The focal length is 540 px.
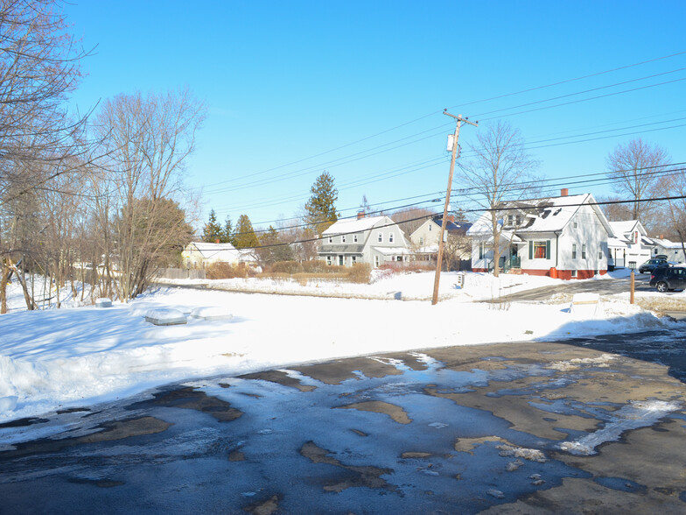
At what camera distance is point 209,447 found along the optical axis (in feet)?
21.0

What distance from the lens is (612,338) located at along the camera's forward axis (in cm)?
1776

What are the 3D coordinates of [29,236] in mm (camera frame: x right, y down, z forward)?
(-17533, -1197, 29688)

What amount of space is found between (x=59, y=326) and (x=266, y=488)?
14.2m

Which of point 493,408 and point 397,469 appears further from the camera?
point 493,408

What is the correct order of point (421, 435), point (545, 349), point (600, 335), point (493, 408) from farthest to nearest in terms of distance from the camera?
point (600, 335), point (545, 349), point (493, 408), point (421, 435)

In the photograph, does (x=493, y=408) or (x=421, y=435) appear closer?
(x=421, y=435)

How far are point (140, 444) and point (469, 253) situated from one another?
6320 centimetres

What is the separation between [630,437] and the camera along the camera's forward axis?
7024mm

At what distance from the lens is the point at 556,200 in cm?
5770

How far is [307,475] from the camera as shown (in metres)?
5.52

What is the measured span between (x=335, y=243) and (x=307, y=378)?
68508 mm

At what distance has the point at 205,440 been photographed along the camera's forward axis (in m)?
6.69

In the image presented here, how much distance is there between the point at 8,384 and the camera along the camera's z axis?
28.4ft

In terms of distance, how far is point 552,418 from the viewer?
26.1ft

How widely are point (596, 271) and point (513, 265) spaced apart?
9.01 metres

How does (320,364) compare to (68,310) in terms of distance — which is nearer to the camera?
(320,364)

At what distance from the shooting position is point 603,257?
55817 mm

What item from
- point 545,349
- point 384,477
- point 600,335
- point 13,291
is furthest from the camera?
point 13,291

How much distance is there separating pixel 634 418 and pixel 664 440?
1.09 meters

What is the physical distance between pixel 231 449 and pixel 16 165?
6927mm

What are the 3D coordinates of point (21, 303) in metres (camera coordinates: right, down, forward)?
(-25.85, 3.69, 42.69)

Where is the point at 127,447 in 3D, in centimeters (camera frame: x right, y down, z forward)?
(-257, 226, 636)
